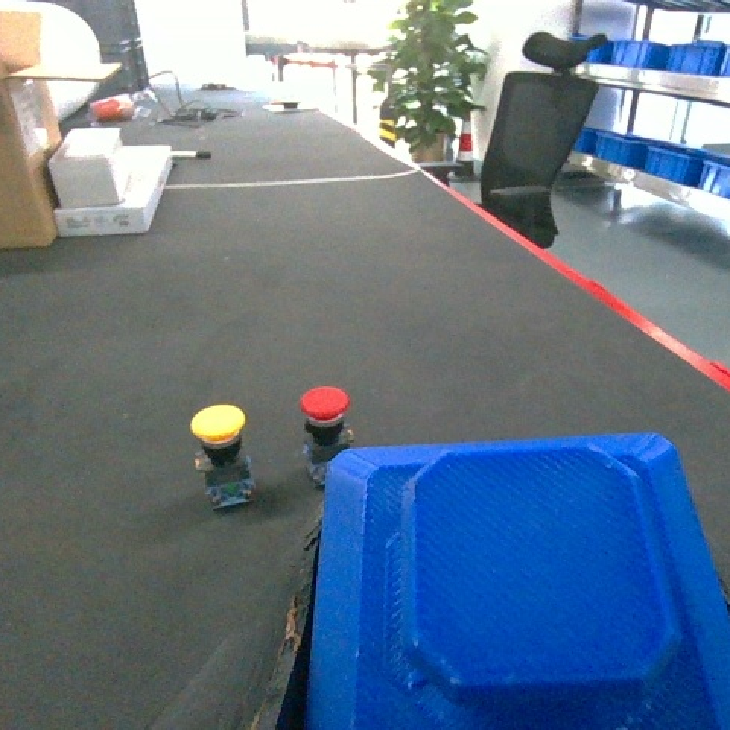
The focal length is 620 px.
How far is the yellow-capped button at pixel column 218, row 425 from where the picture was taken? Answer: Somewhere near 45.4 centimetres.
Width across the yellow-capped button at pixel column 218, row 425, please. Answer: I'd estimate 3.8 centimetres.
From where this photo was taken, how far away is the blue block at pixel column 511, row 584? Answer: About 6.5 centimetres from the camera.
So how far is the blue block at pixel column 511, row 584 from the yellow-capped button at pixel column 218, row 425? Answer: My estimate is 42.4 centimetres.
